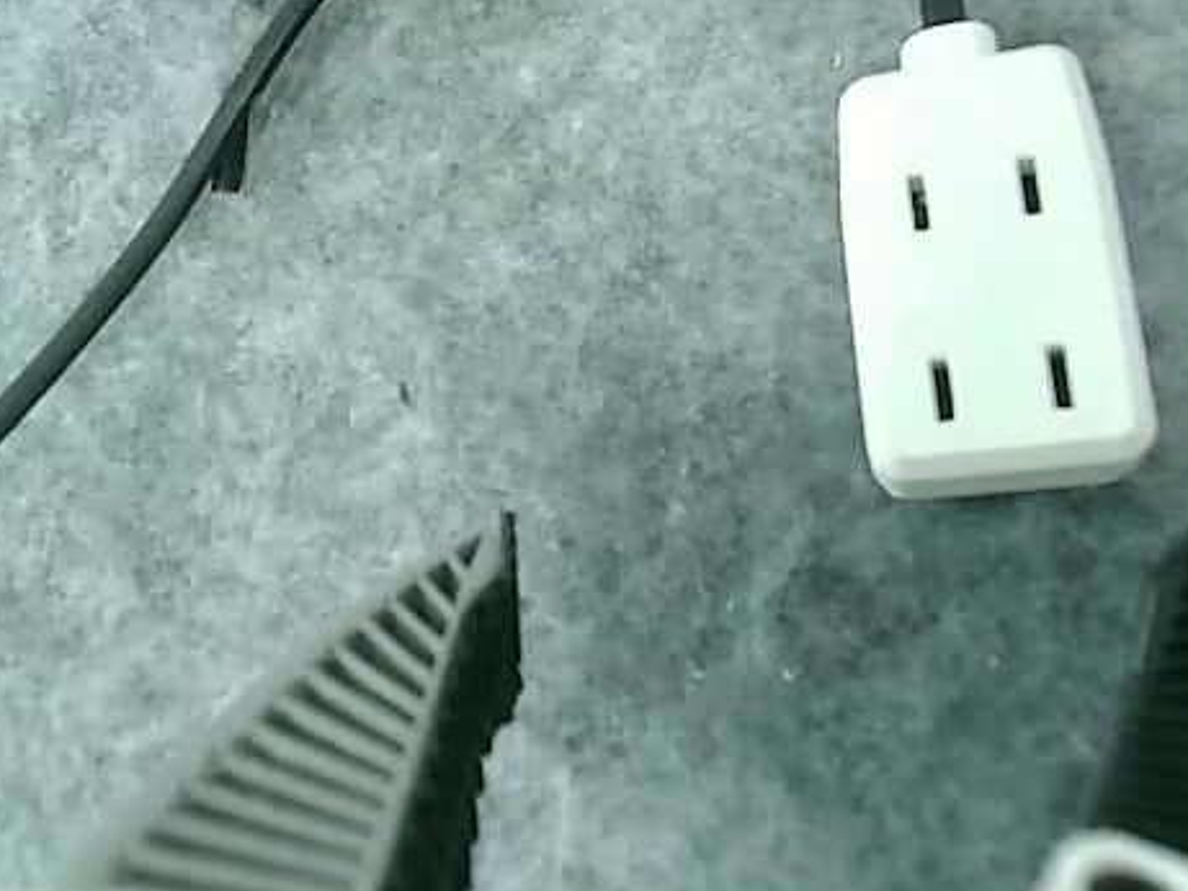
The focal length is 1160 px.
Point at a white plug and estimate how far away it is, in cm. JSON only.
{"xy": [1001, 359], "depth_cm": 12.7}
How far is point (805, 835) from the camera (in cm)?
14.0
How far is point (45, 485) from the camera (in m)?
0.178
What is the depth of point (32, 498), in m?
0.178
